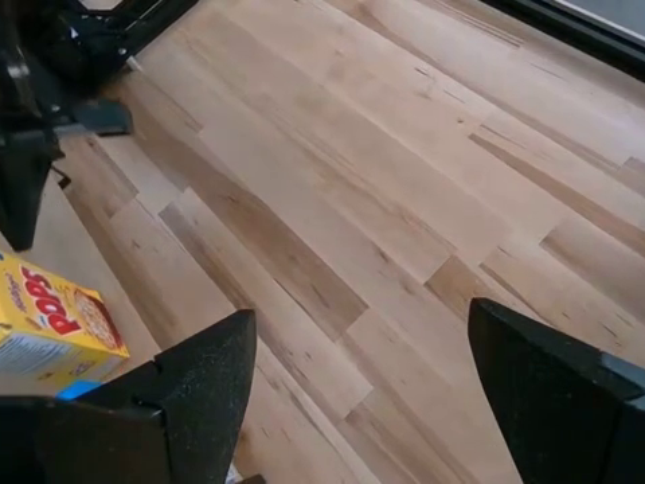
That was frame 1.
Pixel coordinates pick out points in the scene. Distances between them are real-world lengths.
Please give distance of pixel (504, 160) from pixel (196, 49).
~39.0 cm

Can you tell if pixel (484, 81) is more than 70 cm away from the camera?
nope

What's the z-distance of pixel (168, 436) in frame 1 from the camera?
~6.1 cm

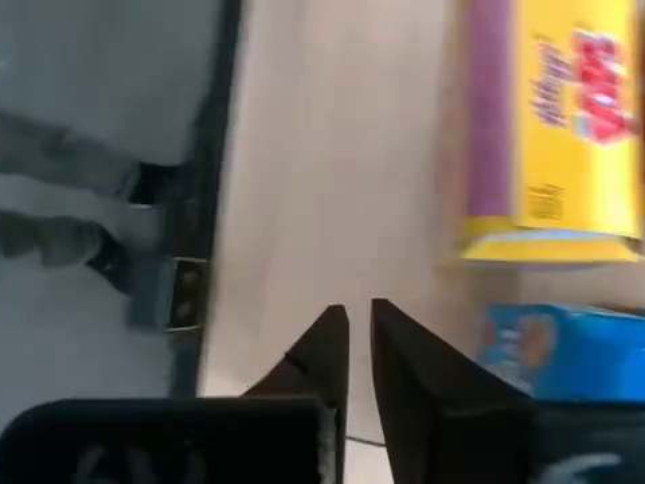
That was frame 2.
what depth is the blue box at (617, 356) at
~9.3 cm

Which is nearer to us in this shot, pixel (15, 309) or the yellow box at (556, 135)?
the yellow box at (556, 135)

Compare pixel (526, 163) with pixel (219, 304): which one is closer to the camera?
pixel (526, 163)

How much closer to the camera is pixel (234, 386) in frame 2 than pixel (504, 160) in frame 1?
11.4 cm

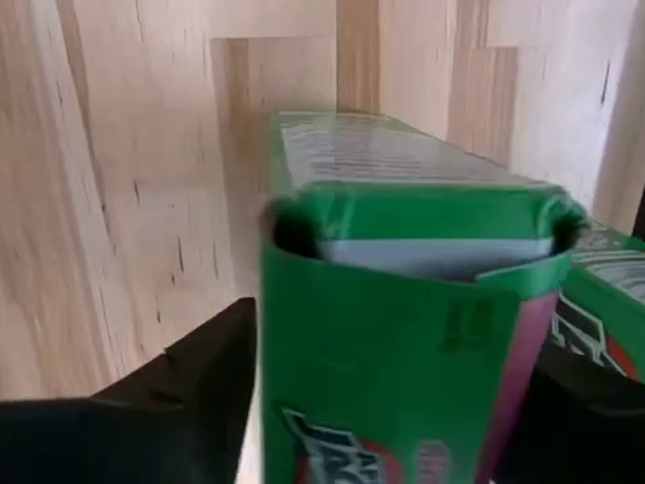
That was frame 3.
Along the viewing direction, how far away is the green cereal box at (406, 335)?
~5.6 cm

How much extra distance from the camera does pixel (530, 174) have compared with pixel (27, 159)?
~3.3 cm

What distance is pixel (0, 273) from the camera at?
~16.7 cm

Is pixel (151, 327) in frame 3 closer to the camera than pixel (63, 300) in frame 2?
yep

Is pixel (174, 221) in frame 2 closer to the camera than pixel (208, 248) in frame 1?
yep

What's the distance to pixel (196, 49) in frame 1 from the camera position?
~54.3 cm

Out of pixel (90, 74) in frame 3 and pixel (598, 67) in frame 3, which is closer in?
pixel (90, 74) in frame 3

